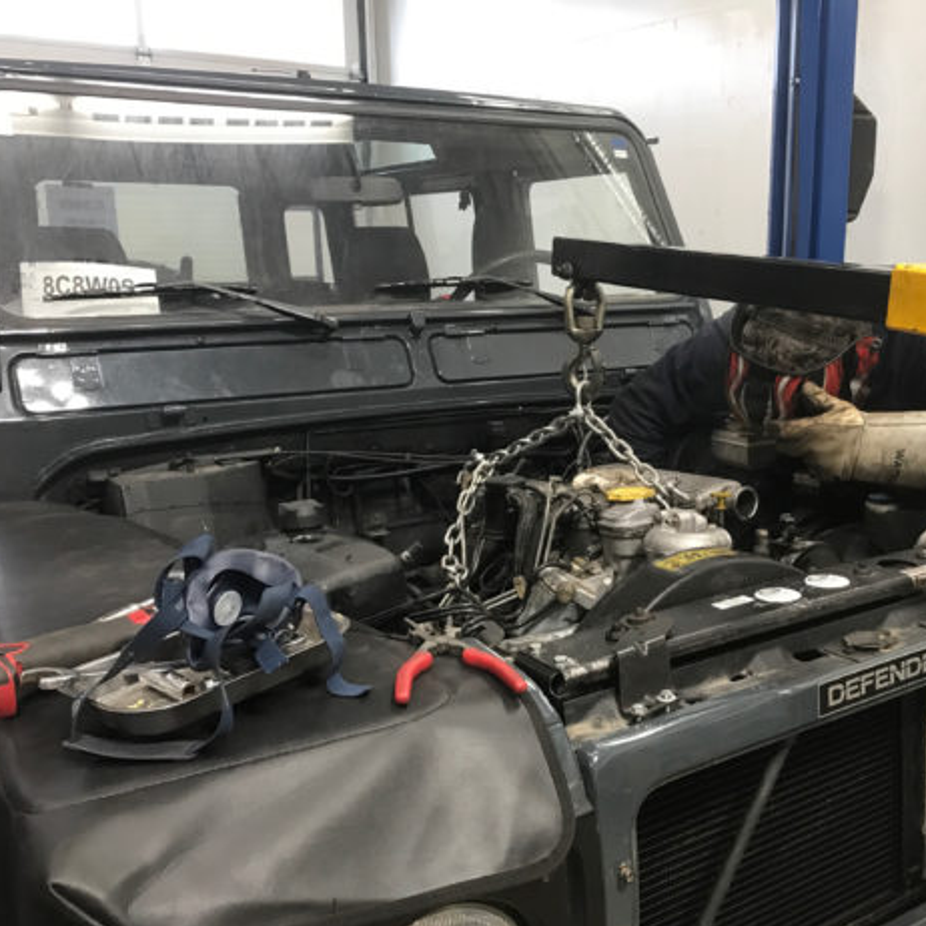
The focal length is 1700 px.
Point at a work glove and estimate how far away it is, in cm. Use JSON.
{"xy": [862, 441], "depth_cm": 299.1}
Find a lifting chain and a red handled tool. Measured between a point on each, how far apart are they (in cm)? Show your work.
Lifting chain: pixel (538, 437), depth ≈ 301.3 cm
Red handled tool: pixel (468, 660), depth ≈ 222.4 cm
Offset across the image ≈ 31.8 cm
Depth offset = 301.3 - 222.4 = 78.9 cm
Distance = √(offset across the image² + depth offset²) = √(31.8² + 78.9²) = 85.1 cm
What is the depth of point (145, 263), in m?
3.215
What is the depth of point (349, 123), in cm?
352.0
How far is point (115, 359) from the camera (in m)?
3.078
